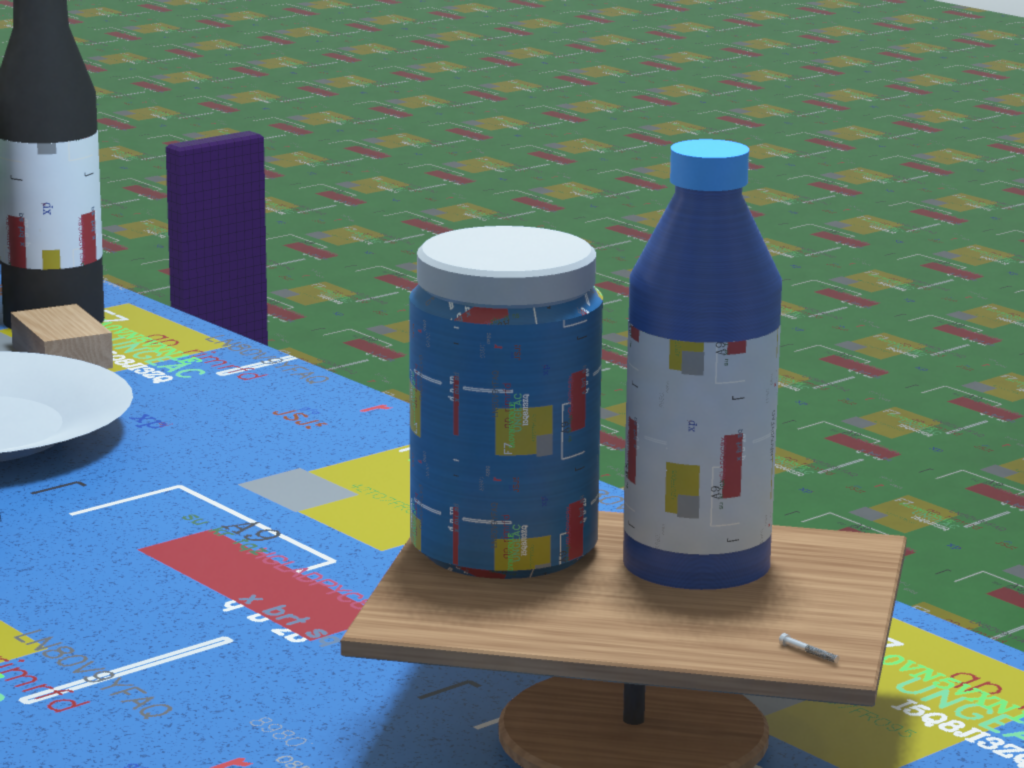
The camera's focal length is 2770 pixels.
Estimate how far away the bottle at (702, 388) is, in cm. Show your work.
True size ≈ 17.6 cm
Edges: (697, 589), (709, 140)
Size in the image = sqrt((709 - 697)^2 + (589 - 140)^2) = 449 px
Distance from the camera = focal length * true size / size in the image = 2770 * 17.6 / 449 = 108.6 cm
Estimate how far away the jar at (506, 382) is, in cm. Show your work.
True size ≈ 14.1 cm
Edges: (506, 226), (506, 578)
Size in the image = 578 - 226 = 352 px
Distance from the camera = focal length * true size / size in the image = 2770 * 14.1 / 352 = 111.0 cm
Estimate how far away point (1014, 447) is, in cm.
362.4
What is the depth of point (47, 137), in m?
1.59
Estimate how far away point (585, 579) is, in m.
1.10
